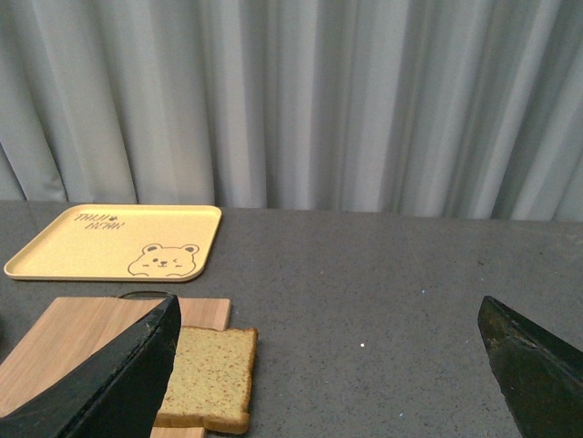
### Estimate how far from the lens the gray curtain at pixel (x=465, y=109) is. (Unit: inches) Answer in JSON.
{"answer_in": 25.7}

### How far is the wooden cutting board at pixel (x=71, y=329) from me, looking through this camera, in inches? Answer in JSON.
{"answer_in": 17.5}

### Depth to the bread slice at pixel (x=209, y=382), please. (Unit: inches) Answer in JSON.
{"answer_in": 14.4}

